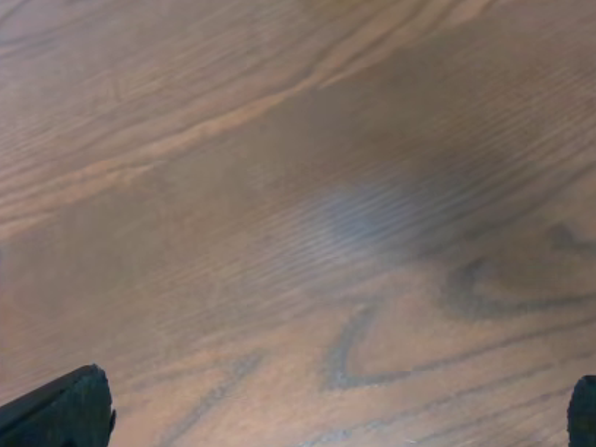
Question: Estimate the camera's range to the spot at x=108, y=227.
Answer: 39.5 centimeters

Question: For this photo, is the spot at x=361, y=81 or the spot at x=419, y=227 closer to the camera?
Answer: the spot at x=419, y=227

Question: I need to know which is nearer the camera, the spot at x=381, y=357 or the spot at x=268, y=46.
Answer: the spot at x=381, y=357

Question: Range to the spot at x=380, y=92?
Answer: 36.8 centimeters

